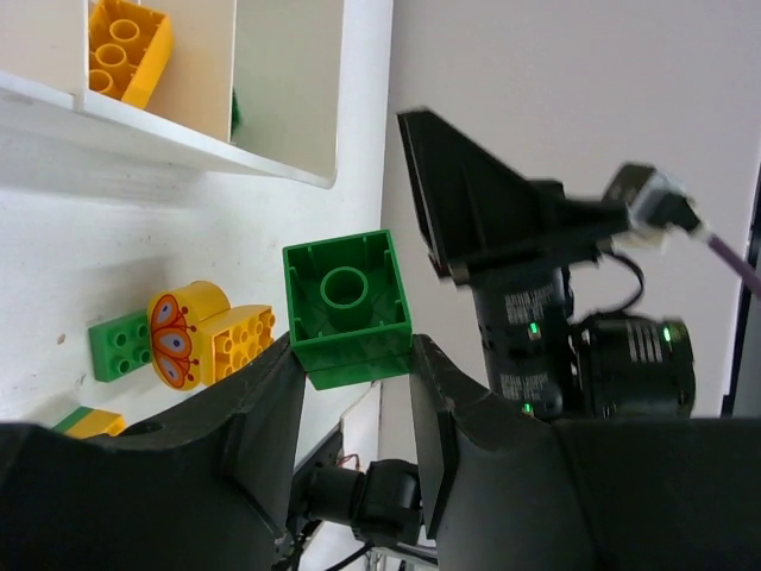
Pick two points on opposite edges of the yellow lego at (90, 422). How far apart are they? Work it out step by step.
True size ≈ 3.2 cm
Endpoints: (60, 422), (125, 422)
Size in the image = 125 - 60 = 65 px
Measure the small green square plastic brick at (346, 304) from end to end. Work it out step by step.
True size ≈ 4.6 cm
Endpoints: (335, 239), (360, 382)
Size in the image = √((360 - 335)² + (382 - 239)²) = 145 px
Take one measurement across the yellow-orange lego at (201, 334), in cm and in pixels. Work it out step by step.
True size ≈ 7.2 cm
Endpoints: (151, 339), (272, 328)
Size in the image = √((272 - 151)² + (339 - 328)²) = 121 px
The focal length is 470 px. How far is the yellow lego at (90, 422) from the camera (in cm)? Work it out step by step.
Distance = focal length × true size / size in the image = 470 × 3.2 / 65 = 23.1 cm
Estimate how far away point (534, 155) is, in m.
0.721
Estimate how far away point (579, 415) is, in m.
0.294
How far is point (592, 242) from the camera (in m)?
0.241
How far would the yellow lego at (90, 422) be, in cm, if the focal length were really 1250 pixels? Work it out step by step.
Distance = focal length × true size / size in the image = 1250 × 3.2 / 65 = 61.5 cm
